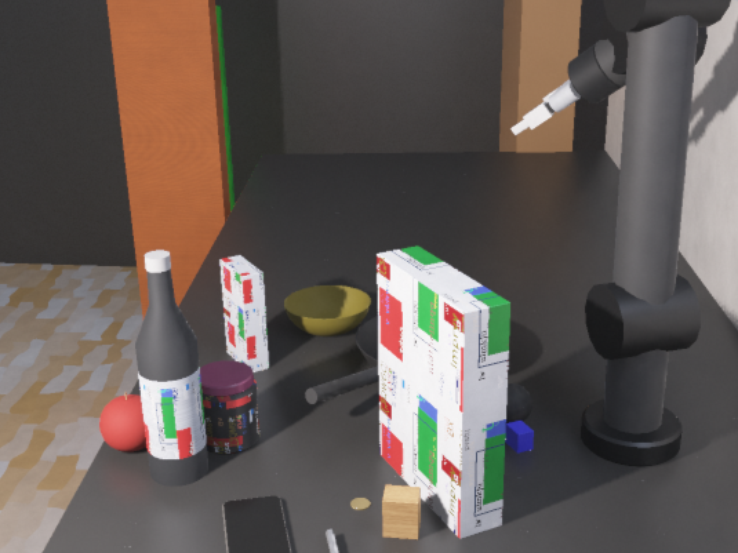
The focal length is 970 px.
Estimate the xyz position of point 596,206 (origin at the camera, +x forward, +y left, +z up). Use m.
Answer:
(2.261, -0.525, 0.162)

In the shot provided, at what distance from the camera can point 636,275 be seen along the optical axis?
1.192 meters

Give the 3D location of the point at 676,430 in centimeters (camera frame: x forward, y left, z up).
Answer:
(127.1, -39.7, -20.0)

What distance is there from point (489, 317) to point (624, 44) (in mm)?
516

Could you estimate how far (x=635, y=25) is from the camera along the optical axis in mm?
1080

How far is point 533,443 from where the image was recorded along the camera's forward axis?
1.294 meters

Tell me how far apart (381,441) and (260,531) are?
0.224 m

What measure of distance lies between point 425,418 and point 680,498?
331 mm

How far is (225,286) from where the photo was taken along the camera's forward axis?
1.522 m

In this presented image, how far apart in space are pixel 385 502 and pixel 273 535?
136 mm

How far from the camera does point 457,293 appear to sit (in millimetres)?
1065

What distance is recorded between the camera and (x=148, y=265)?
114.1 cm

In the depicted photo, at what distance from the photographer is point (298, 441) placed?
132.2 centimetres

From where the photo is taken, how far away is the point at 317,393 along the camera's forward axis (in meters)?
1.303

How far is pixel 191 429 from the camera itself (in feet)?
3.960

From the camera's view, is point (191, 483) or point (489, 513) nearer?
point (489, 513)

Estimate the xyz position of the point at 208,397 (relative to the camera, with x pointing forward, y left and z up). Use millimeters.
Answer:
(1263, 210, -159)

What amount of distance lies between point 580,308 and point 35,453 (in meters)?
1.718

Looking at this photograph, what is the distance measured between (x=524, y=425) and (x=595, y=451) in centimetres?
9.5
